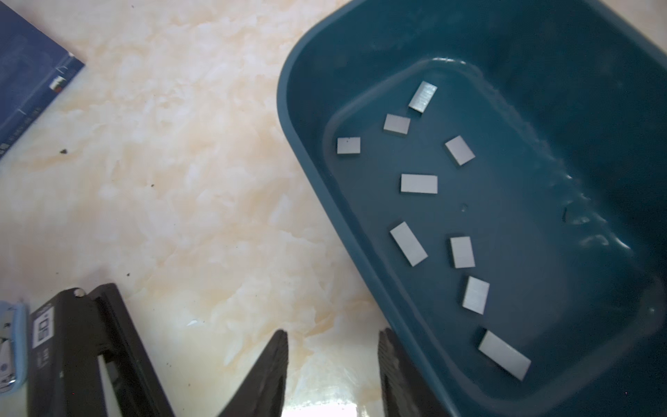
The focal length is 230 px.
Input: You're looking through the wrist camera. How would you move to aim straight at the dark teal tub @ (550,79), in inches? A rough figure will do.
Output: 5 in to the right, 4 in up
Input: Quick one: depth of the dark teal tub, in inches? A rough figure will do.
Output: 6 in
